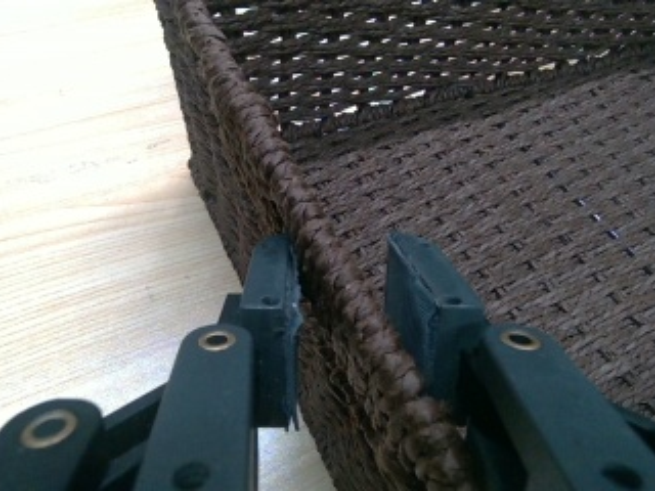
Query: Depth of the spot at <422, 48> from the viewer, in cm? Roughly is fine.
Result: 25 cm.
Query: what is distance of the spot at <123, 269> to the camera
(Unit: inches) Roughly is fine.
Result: 8 in.
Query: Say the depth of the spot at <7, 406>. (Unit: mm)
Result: 171 mm.
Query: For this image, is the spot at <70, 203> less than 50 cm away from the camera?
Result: Yes.
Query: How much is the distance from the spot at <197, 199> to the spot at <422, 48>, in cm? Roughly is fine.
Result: 15 cm.
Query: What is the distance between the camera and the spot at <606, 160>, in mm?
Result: 265 mm.
